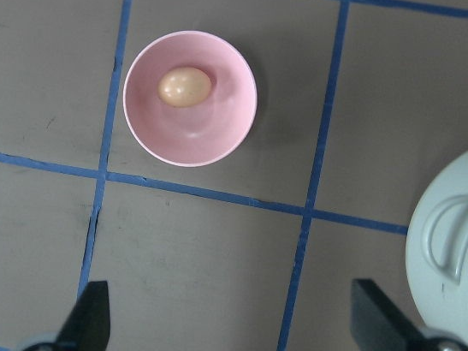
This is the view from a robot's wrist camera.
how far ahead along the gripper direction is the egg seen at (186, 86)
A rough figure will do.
The egg seen at (186, 86): 27 cm.
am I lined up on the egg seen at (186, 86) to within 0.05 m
no
